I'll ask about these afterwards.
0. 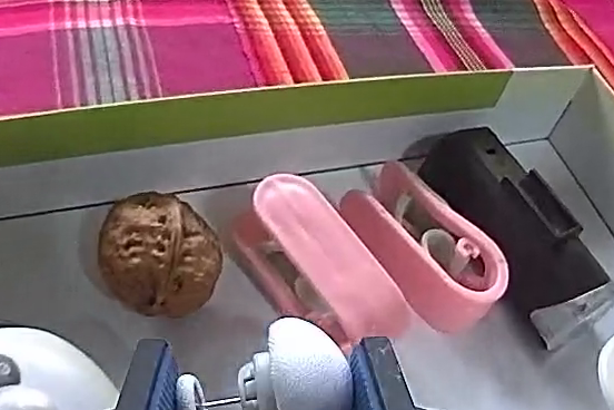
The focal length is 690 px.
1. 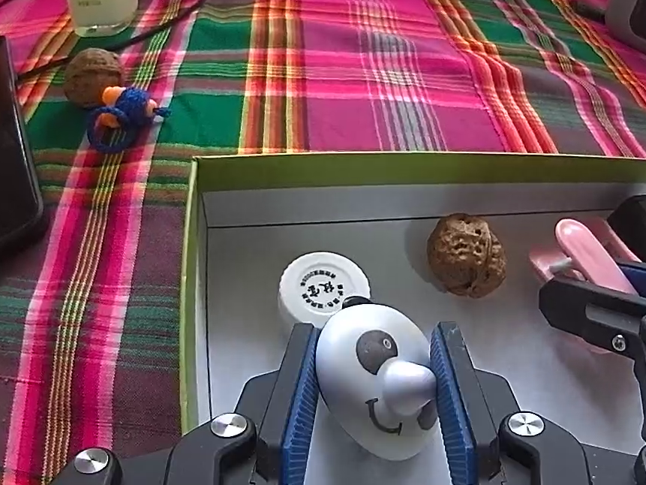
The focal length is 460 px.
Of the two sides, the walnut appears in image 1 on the right.
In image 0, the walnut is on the left.
